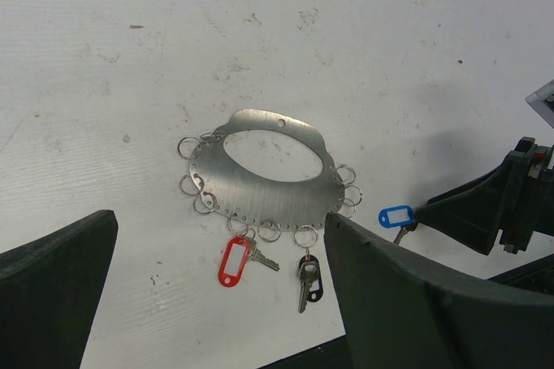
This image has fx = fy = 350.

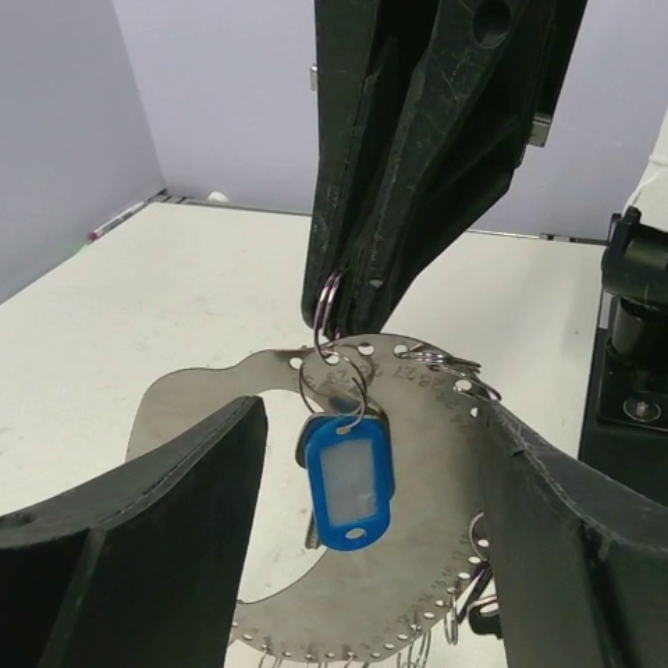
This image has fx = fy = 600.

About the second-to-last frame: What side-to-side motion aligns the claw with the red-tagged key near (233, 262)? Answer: right 0.007 metres
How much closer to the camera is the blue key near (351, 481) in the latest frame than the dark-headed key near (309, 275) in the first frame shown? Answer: 0.203 metres
